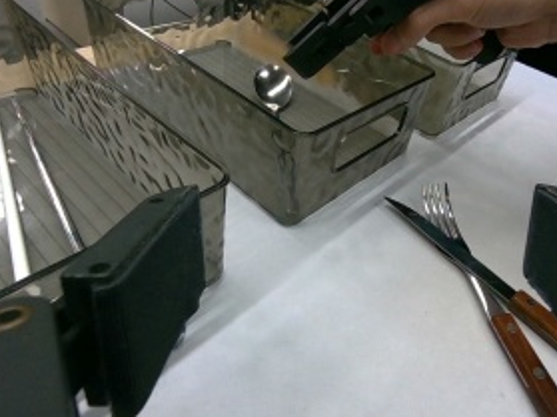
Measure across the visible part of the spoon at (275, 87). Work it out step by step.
Physical span ≈ 4.0 cm
Edge pixels: (257, 69), (288, 100)
Span in the image = sqrt((288 - 257)^2 + (100 - 69)^2) = 44 px
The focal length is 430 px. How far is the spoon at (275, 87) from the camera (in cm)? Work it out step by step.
Depth = focal length * physical span / span in the image = 430 * 4.0 / 44 = 39.1 cm
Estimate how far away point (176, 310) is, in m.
0.085
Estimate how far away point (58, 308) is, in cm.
6.8
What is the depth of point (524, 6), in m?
0.256
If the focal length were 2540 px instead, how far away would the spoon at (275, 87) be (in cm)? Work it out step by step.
Depth = focal length * physical span / span in the image = 2540 * 4.0 / 44 = 230.9 cm
